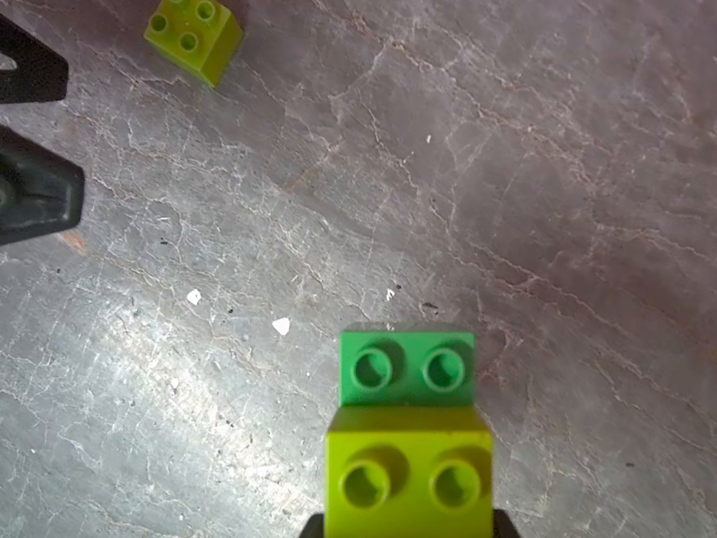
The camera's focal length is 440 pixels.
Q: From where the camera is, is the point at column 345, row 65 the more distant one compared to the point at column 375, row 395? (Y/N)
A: Y
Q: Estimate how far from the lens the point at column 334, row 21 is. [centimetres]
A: 24.1 cm
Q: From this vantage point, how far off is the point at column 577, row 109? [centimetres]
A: 22.9 cm
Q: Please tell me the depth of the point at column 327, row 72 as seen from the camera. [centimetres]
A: 24.1 cm
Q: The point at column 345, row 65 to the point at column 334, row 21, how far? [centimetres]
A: 2.2 cm
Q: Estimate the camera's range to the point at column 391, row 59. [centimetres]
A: 23.8 cm
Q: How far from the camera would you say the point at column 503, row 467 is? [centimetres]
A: 22.6 cm
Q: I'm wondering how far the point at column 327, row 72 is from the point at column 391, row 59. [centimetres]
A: 3.5 cm
